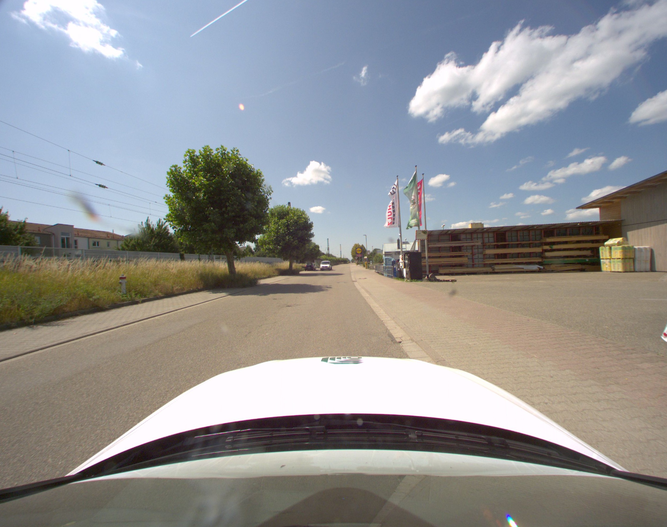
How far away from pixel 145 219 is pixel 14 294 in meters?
40.9

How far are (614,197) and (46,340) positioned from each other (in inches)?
1750

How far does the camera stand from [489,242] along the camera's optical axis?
33.2 meters

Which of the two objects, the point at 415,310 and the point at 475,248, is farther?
the point at 475,248

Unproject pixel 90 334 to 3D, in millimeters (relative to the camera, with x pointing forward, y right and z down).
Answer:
(5601, -5549, 1602)

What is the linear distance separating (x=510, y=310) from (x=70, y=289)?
1336 cm

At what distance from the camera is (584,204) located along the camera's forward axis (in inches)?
1211

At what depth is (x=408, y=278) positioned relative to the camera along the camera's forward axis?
17.2 metres

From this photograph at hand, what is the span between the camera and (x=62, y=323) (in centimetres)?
677

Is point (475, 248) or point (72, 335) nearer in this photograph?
point (72, 335)

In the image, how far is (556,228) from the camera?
31.7m

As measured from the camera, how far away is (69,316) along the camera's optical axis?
296 inches

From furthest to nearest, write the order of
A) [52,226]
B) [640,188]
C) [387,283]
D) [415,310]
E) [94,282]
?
[52,226] > [640,188] > [387,283] > [94,282] > [415,310]

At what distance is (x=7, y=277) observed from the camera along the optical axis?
26.7 feet

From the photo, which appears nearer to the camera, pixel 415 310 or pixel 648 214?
pixel 415 310

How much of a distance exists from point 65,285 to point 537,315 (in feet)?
46.1

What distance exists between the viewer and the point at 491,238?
33.2m

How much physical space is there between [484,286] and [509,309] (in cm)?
619

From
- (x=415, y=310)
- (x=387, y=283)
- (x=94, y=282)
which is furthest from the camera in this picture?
(x=387, y=283)

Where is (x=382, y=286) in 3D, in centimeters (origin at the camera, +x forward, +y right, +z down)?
(1507, 265, 145)

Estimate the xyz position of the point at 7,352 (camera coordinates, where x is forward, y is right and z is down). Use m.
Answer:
(4.46, -5.92, 1.59)

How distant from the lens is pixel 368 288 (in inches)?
575

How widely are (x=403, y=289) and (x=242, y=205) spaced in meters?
10.7
